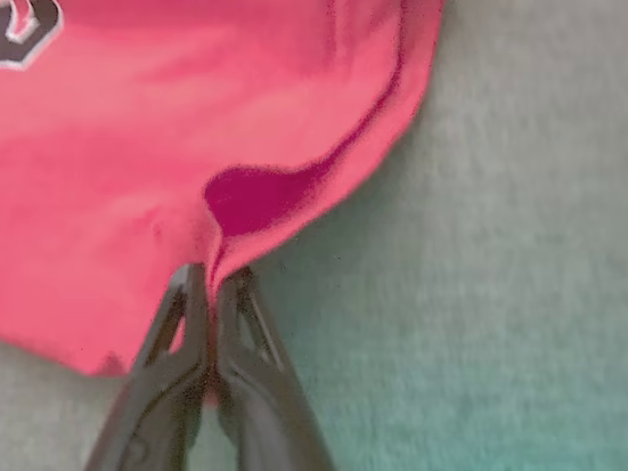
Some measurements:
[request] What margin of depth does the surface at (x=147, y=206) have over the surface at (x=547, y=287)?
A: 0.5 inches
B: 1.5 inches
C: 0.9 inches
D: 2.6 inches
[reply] C
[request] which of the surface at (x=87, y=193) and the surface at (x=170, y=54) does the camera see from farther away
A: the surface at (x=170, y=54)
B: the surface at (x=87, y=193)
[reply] A
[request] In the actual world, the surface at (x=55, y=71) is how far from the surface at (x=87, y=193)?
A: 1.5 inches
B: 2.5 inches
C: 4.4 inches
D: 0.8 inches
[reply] B
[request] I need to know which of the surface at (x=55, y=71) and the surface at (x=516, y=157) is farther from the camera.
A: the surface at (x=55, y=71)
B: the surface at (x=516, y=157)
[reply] A
